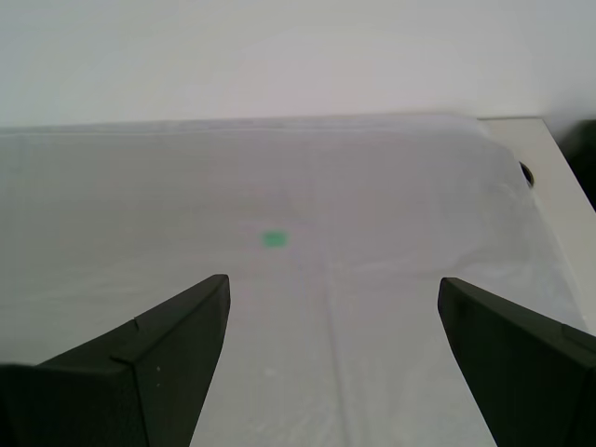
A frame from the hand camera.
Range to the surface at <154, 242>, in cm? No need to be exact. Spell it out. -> forty-one centimetres
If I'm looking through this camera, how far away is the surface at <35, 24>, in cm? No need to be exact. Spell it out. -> thirty-five centimetres
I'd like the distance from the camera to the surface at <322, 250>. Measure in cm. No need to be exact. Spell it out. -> forty-three centimetres
